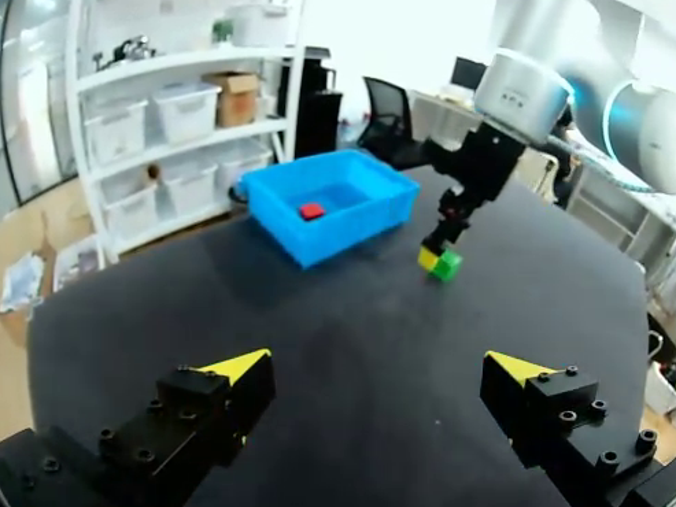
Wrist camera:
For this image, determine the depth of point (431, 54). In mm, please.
Approximately 2406 mm.

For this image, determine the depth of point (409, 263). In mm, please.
Approximately 407 mm.

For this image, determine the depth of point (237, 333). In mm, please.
Approximately 288 mm.

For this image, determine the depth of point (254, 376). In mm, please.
Approximately 97 mm.

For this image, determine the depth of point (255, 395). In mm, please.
Approximately 95 mm.

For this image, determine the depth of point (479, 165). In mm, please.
Approximately 274 mm.

